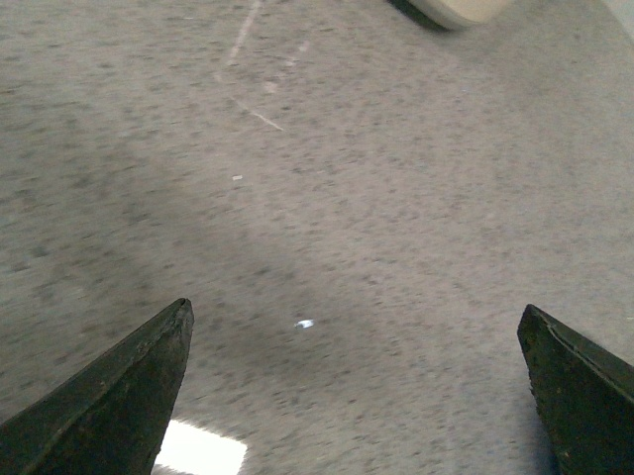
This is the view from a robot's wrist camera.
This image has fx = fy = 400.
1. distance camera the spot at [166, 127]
16.2 centimetres
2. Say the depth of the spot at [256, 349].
16.3 centimetres
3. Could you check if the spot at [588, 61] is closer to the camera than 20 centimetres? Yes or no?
No
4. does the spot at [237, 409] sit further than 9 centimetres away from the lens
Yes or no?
Yes
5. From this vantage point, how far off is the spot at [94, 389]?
6.8 centimetres
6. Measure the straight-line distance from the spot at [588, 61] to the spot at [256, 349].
43.0 centimetres
